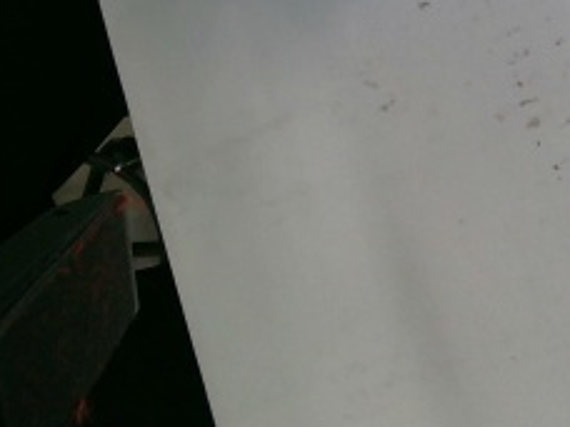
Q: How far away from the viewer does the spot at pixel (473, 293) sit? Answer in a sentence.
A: It's roughly 260 mm from the lens.
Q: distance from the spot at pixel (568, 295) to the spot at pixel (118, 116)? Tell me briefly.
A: Straight line: 443 mm.
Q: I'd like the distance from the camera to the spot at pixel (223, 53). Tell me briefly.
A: Estimated at 287 mm.
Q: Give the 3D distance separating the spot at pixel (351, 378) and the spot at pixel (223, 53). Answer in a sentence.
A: It's about 180 mm.
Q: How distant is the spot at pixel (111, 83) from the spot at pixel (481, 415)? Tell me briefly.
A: Approximately 419 mm.
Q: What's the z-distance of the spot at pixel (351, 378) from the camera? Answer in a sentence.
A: The spot at pixel (351, 378) sits about 276 mm away.
